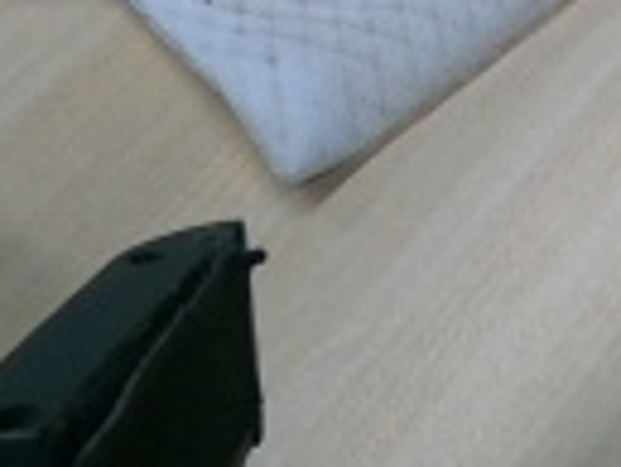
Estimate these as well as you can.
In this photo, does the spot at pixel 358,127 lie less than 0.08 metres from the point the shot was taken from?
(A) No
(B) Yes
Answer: A
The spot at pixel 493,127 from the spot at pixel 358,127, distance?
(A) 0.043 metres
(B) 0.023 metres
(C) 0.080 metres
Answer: B
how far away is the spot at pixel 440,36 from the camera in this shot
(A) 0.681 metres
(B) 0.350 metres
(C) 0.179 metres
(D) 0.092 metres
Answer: C
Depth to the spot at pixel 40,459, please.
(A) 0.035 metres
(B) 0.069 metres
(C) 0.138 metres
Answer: B
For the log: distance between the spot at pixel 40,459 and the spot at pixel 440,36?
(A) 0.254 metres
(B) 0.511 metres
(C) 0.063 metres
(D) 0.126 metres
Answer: D
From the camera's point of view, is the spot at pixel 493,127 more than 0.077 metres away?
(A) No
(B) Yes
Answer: B
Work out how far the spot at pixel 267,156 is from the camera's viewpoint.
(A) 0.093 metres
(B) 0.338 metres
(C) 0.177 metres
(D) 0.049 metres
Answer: C
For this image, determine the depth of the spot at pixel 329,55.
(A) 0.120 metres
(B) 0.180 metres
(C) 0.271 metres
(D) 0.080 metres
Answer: B
